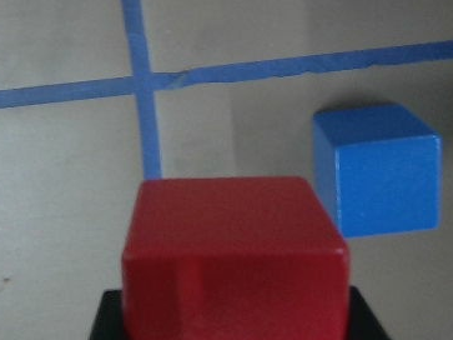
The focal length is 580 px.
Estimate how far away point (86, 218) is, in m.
0.33
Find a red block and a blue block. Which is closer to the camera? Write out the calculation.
Red block: pixel (237, 263), depth: about 13.3 cm
Blue block: pixel (376, 154), depth: about 26.6 cm
Comparison: 13.3 < 26.6
Answer: red block
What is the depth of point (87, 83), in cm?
30.5
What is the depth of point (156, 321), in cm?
13.4
